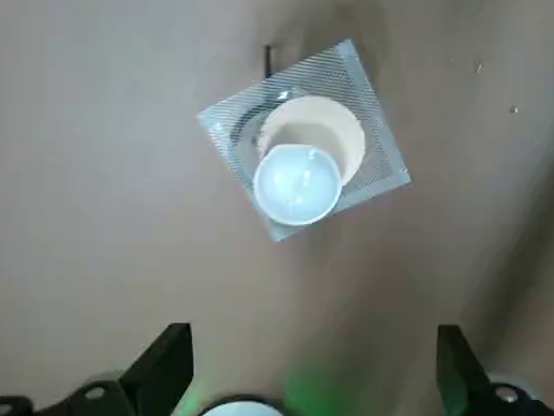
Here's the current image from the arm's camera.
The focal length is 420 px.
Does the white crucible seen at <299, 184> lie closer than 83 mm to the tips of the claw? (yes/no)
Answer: no
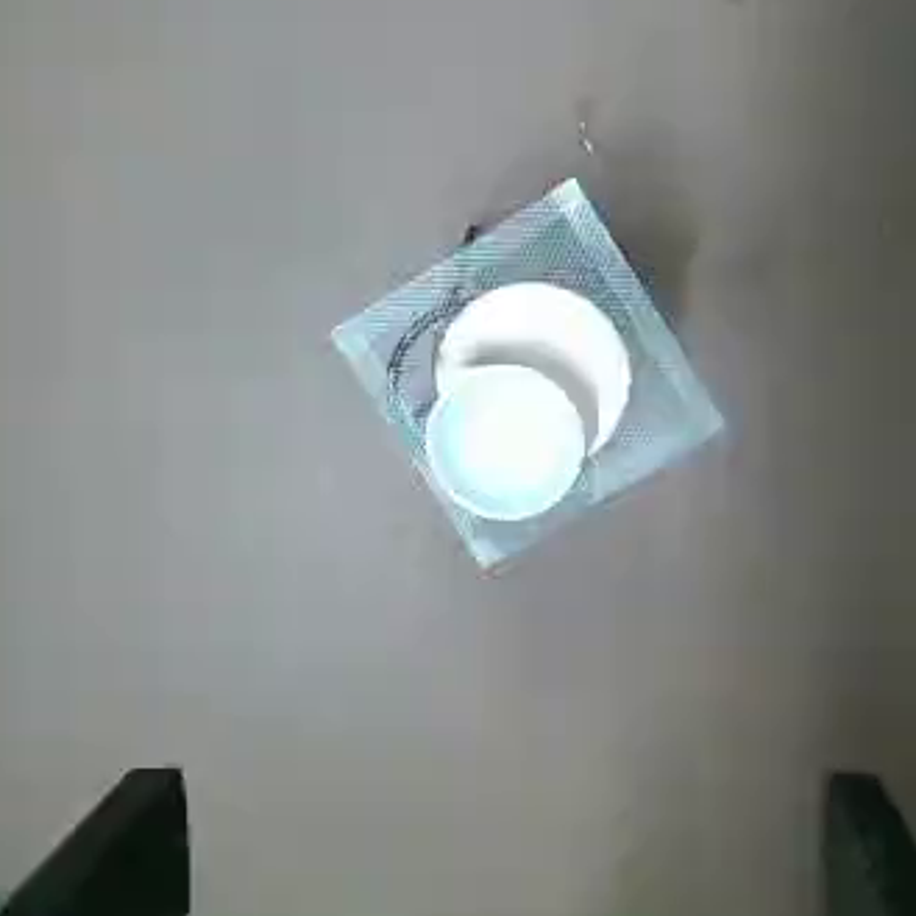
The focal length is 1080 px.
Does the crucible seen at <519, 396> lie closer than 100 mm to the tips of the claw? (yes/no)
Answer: no
